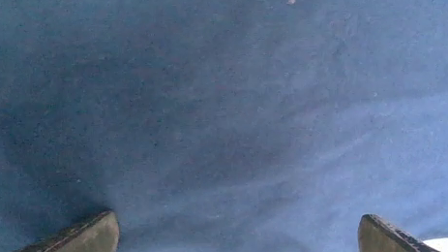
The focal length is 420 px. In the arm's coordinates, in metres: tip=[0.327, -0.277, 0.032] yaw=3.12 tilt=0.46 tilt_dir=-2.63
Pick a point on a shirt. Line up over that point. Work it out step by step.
Shirt: at (247, 61)
Where the gripper would land: (219, 193)
Offset right in the picture ≈ 0.010 m
Offset up in the picture ≈ 0.053 m
Picture right, in the arm's axes = (cos(yaw), sin(yaw)) = (cos(3.12), sin(3.12)) = (-1.000, 0.022)
Picture up, in the arm's axes = (-sin(yaw), cos(yaw)) = (-0.022, -1.000)
Move = offset right × picture right + offset up × picture up = 0.010 × (-1.000, 0.022) + 0.053 × (-0.022, -1.000) = (-0.011, -0.053) m
Goal = tip + move = (0.327, -0.277) + (-0.011, -0.053) = (0.316, -0.330) m
Length of the move = √((-0.011)² + (-0.053)²) = 0.054 m
Already lined up (within 0.02 m)? 0.054 ≥ 0.02, so no
